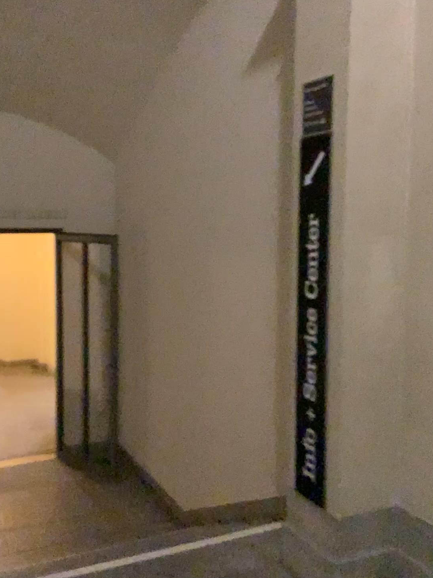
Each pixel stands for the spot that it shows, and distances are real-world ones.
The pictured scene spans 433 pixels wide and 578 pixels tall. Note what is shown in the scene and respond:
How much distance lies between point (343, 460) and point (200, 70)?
113 inches

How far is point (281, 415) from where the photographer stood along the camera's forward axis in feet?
11.7

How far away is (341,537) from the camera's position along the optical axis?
262 centimetres

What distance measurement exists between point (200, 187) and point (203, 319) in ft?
2.98

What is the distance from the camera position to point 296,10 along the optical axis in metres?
2.71

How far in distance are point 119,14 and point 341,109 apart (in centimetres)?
280

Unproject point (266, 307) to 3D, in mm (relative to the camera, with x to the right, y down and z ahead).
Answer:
(282, 104, 3657)

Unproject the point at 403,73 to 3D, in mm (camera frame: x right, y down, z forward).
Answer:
(722, -828, 2469)

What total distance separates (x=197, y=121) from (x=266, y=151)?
994 millimetres

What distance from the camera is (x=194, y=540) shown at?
3.03 metres

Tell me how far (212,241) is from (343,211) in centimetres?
192

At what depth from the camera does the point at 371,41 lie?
2398 millimetres

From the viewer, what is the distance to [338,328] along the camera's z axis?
2475 mm

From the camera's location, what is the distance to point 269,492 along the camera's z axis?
3737 millimetres

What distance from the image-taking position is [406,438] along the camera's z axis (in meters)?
2.57

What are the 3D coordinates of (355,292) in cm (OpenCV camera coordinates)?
(54, 1, 249)

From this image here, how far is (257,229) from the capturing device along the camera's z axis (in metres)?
3.72
